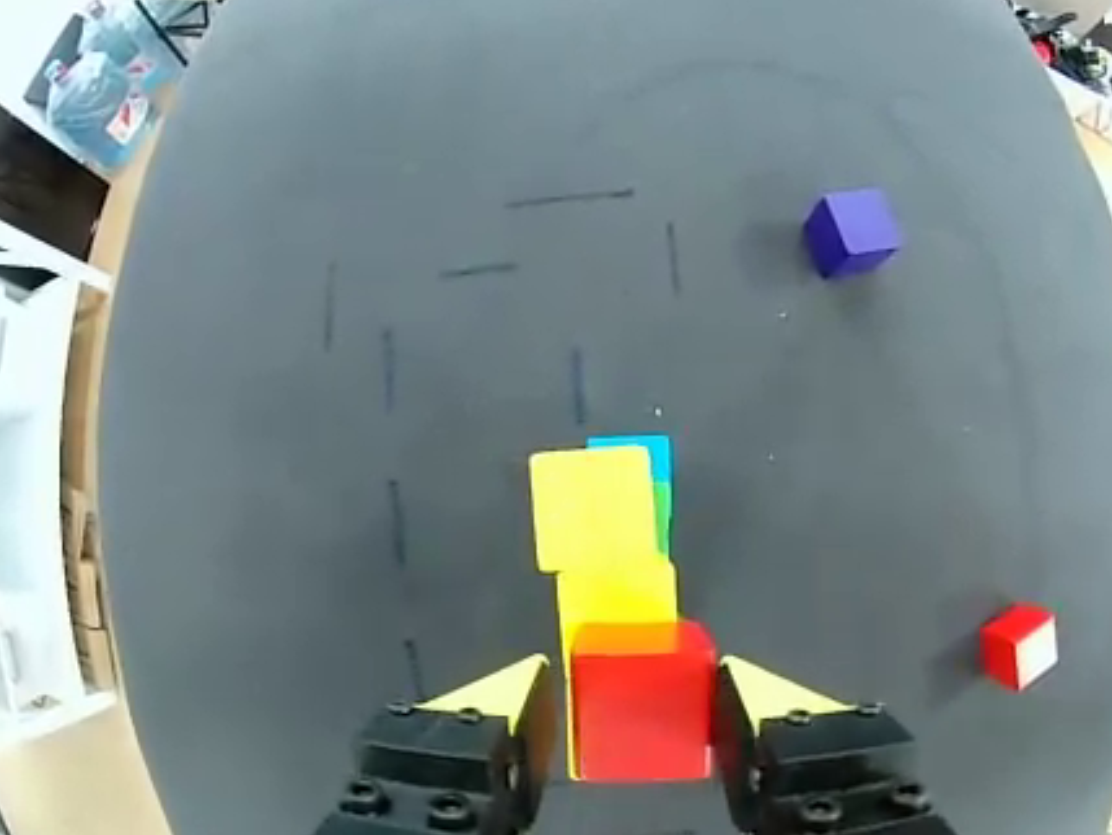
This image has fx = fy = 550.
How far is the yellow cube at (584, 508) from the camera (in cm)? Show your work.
Actual size ≈ 3.0 cm
Endpoints: (535, 513), (654, 503)
Size in the image = √((654 - 535)² + (513 - 503)²) = 119 px
Depth = focal length × actual size / size in the image = 550 × 3.0 / 119 = 13.9 cm
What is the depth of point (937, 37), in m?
0.26
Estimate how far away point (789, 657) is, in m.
0.22
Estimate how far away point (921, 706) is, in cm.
22.6
